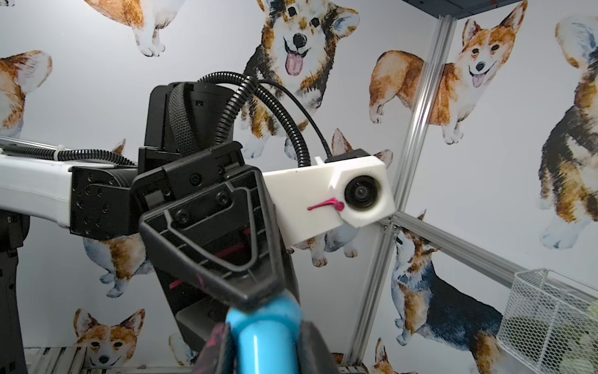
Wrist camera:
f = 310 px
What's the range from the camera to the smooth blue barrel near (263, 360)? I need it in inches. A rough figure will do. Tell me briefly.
Along the camera's viewing axis, the smooth blue barrel near (263, 360) is 3 in out.

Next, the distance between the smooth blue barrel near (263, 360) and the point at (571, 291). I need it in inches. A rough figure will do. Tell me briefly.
Going straight from the smooth blue barrel near (263, 360) to the point at (571, 291) covers 25 in.

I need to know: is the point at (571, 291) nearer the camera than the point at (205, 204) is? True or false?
false

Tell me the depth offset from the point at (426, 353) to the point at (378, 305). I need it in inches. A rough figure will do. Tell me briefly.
The front-to-back separation from the point at (426, 353) back to the point at (378, 305) is 6 in.

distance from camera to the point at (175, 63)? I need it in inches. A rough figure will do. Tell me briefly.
Measured from the camera, the point at (175, 63) is 23 in away.

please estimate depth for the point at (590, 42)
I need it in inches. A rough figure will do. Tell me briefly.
Measured from the camera, the point at (590, 42) is 23 in away.

